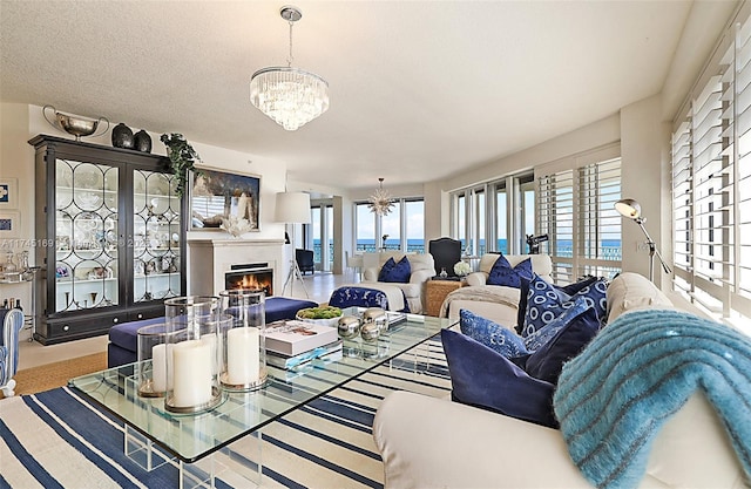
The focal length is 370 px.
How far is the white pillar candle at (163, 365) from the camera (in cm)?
142.3
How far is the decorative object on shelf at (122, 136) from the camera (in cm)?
419.9
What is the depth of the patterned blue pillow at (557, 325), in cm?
165.7
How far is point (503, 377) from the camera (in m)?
0.986
